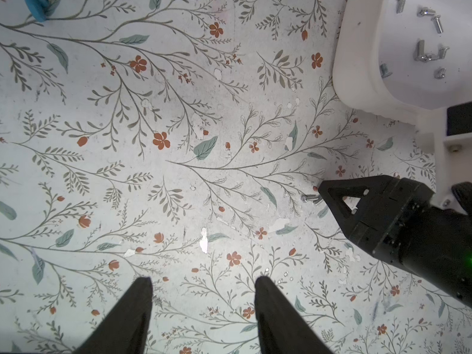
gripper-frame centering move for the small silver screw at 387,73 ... 9.0 inches right, then 3.1 inches up
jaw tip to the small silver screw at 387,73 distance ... 12.9 inches
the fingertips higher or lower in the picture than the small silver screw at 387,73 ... lower
